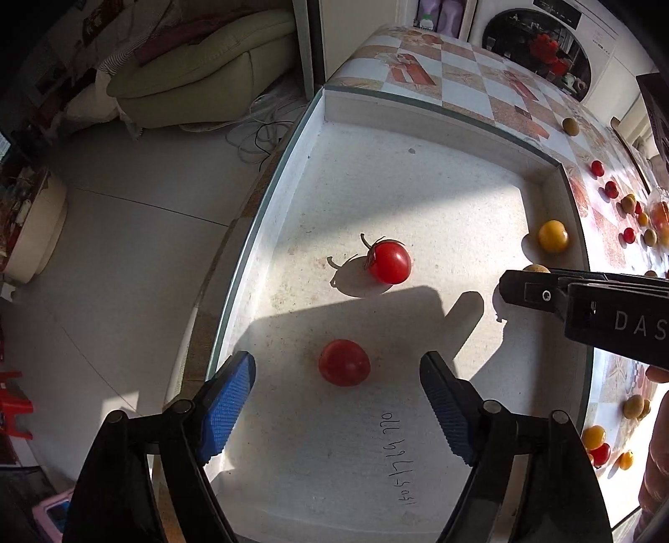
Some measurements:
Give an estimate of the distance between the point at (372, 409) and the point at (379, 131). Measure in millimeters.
192 mm
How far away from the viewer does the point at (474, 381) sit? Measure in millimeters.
122 mm
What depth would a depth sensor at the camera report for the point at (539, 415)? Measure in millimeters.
113 mm
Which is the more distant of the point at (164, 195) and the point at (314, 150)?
The point at (164, 195)
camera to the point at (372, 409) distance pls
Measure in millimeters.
119 mm
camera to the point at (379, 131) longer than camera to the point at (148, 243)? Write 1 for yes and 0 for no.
0
